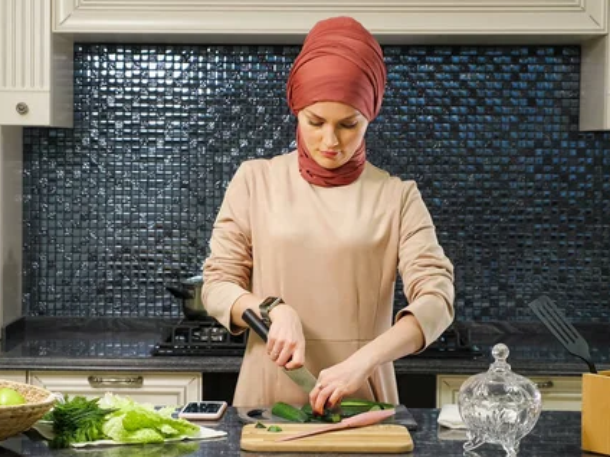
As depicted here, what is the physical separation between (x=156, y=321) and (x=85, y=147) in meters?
0.65

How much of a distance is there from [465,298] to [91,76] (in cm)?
150

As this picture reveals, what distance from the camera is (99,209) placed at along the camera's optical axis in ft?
13.1

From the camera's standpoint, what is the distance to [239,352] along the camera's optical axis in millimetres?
3412

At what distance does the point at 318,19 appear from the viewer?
11.6ft

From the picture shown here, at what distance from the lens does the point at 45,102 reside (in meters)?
3.53

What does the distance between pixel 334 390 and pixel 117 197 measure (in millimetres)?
2043

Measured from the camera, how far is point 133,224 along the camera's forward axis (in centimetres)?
399

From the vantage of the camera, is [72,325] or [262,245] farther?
[72,325]

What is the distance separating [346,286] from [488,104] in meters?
1.63

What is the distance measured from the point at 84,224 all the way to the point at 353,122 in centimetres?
178

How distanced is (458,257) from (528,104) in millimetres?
578

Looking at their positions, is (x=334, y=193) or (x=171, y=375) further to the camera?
(x=171, y=375)

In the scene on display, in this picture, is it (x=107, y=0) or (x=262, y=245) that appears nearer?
(x=262, y=245)

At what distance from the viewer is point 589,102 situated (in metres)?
3.81

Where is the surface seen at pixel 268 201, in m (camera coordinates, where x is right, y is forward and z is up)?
(-0.08, 2.55, 0.06)

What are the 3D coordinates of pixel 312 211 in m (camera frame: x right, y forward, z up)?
(0.02, 2.52, 0.04)

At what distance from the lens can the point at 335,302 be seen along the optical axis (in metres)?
2.53

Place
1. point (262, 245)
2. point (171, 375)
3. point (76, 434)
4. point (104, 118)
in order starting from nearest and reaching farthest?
1. point (76, 434)
2. point (262, 245)
3. point (171, 375)
4. point (104, 118)

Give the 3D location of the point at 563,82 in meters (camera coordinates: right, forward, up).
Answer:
(0.88, 3.95, 0.50)

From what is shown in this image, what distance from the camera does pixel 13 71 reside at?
139 inches

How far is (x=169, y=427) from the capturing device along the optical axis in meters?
2.05

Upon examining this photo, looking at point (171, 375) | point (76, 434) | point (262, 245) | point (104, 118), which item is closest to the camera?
point (76, 434)
